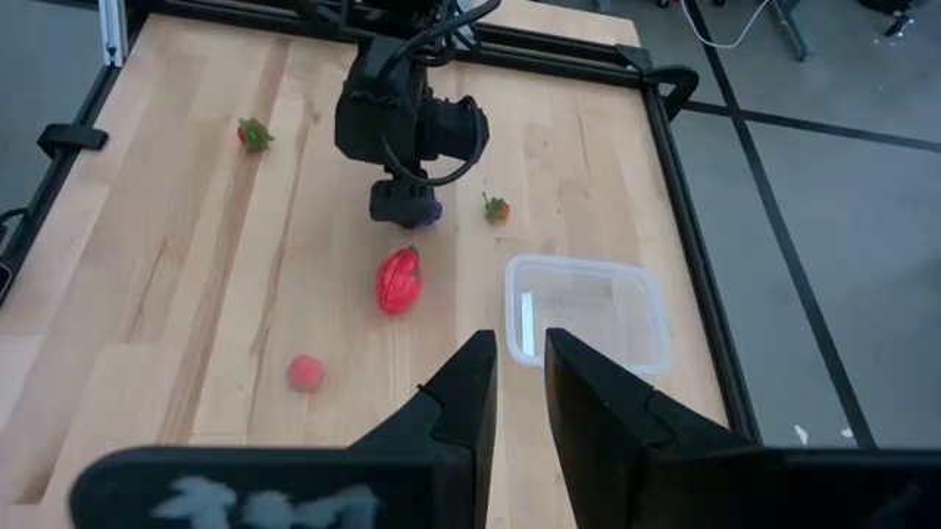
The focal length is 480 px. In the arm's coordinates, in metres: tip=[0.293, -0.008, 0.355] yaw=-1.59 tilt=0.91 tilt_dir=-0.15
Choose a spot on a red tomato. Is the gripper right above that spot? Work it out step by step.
Red tomato: at (400, 269)
Going straight down, the gripper lands at: (410, 498)
Gap right in the picture ≈ -0.028 m
Gap up in the picture ≈ 0.205 m
Picture right, in the arm's axes = (cos(yaw), sin(yaw)) = (cos(-1.59), sin(-1.59)) = (-0.019, -1.000)
Picture up, in the arm's axes = (-sin(yaw), cos(yaw)) = (1.000, -0.019)
Move = gap right · picture right + gap up · picture up = -0.028 · (-0.019, -1.000) + 0.205 · (1.000, -0.019) = (0.206, 0.024) m
Target = tip + move = (0.293, -0.008) + (0.206, 0.024) = (0.499, 0.016) m
Distance to move = √(0.206² + 0.024²) = 0.207 m
Lined up (within 0.02 m)? 0.207 ≥ 0.02, so no
